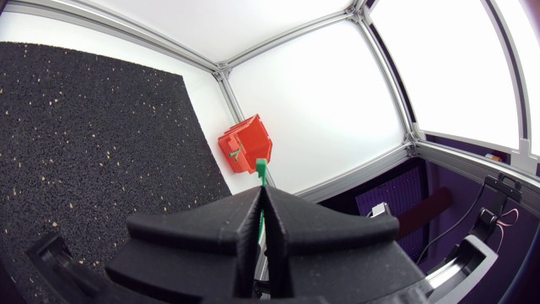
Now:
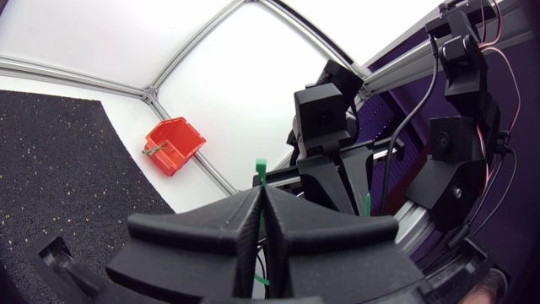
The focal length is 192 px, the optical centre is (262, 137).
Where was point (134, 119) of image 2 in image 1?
[208, 100]
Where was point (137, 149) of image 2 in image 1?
[212, 141]
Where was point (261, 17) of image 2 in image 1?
[356, 42]
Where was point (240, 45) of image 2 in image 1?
[329, 61]
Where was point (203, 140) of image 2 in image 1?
[270, 143]
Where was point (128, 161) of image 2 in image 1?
[210, 159]
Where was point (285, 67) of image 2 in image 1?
[361, 101]
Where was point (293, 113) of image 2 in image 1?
[351, 144]
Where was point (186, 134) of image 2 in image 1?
[257, 134]
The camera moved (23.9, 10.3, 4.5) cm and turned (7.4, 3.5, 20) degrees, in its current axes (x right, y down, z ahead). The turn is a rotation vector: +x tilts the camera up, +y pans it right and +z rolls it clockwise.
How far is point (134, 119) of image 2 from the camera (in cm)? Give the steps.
Same point in image 1: (208, 100)
Lens distortion: too large to triangulate
Depth by eye ≈ 62.7 cm
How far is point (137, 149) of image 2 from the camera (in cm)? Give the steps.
Same point in image 1: (212, 141)
Lens distortion: too large to triangulate
Depth by eye ≈ 52.3 cm
